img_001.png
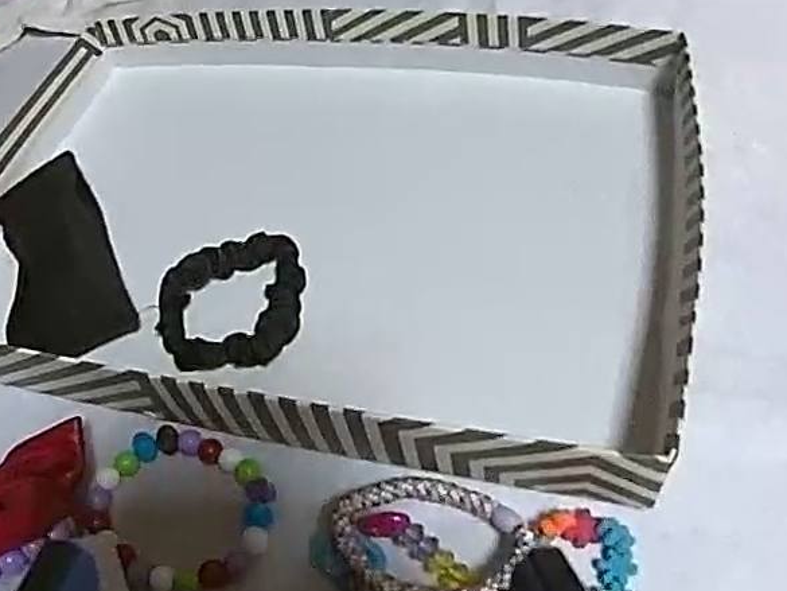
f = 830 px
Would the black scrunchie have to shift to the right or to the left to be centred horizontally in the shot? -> right
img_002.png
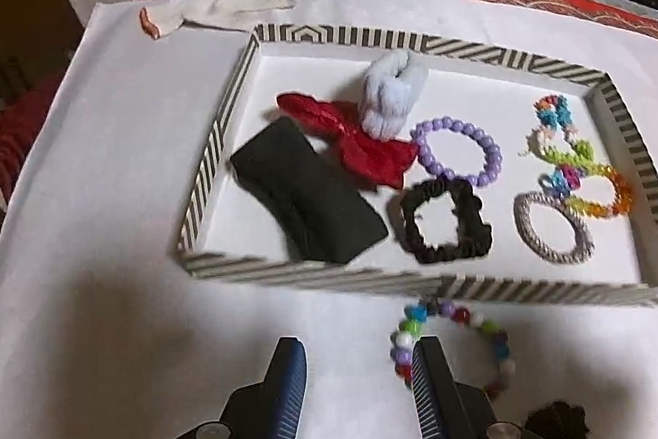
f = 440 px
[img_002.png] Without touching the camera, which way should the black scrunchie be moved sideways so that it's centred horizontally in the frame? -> left
